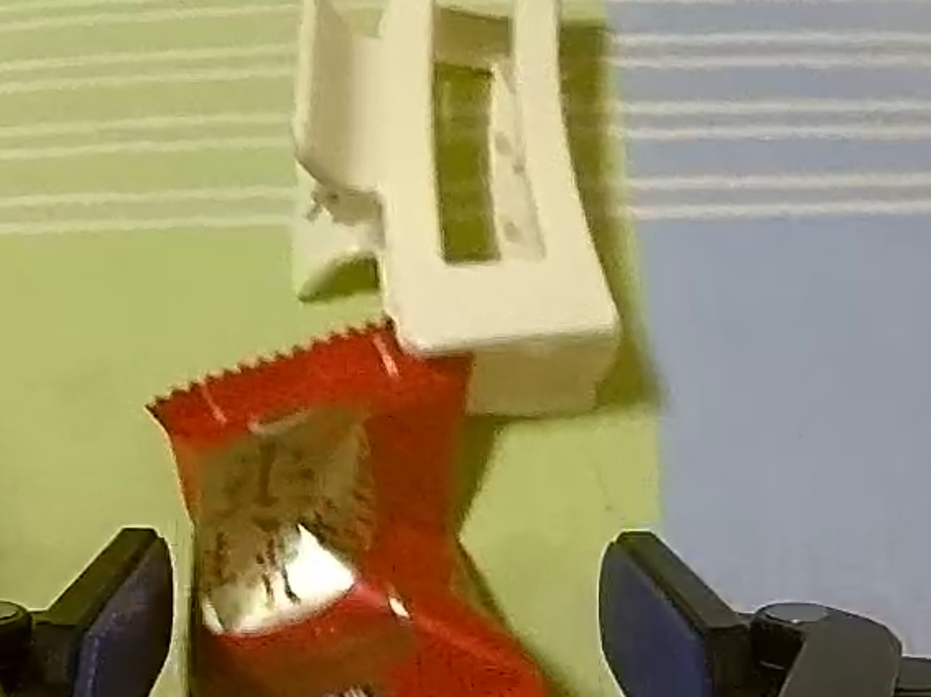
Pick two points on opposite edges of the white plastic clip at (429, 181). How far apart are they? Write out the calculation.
True size ≈ 4.5 cm
Edges: (301, 200), (569, 161)
Size in pixels = √((569 - 301)² + (200 - 161)²) = 271 px
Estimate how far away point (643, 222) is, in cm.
21.0
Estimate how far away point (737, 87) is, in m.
0.224
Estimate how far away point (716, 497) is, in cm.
18.1
